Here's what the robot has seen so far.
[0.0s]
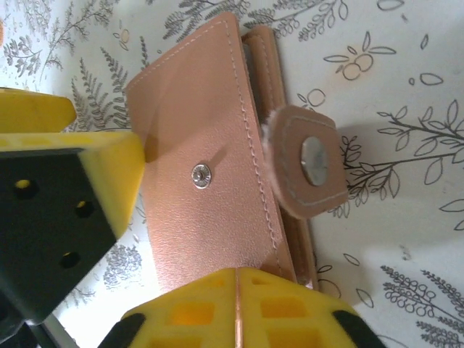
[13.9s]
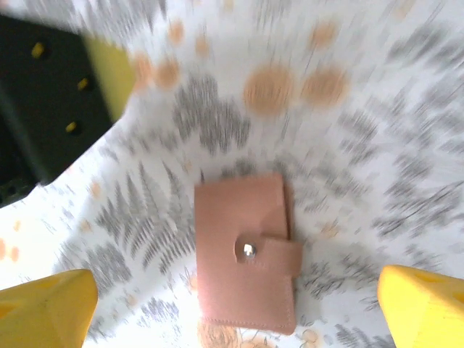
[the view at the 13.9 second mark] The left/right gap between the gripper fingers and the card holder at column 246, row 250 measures 0.008 m to the right.
